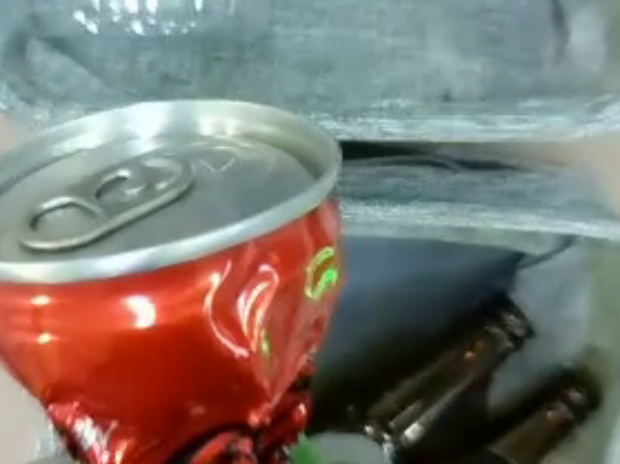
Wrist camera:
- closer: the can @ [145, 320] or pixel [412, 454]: the can @ [145, 320]
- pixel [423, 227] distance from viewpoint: 27 cm
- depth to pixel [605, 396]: 33 cm
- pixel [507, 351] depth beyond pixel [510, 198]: 6 cm
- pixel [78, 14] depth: 24 cm
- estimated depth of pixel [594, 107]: 23 cm
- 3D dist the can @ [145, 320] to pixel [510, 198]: 20 cm
